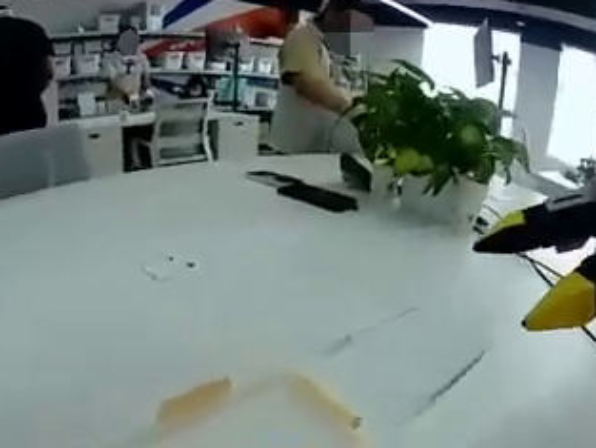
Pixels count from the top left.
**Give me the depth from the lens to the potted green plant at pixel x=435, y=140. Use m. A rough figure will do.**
0.8m

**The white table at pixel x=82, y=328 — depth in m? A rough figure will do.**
0.4m

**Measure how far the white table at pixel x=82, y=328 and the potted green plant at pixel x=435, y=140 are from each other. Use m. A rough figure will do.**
0.7m

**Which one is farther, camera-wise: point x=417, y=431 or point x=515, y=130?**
point x=515, y=130

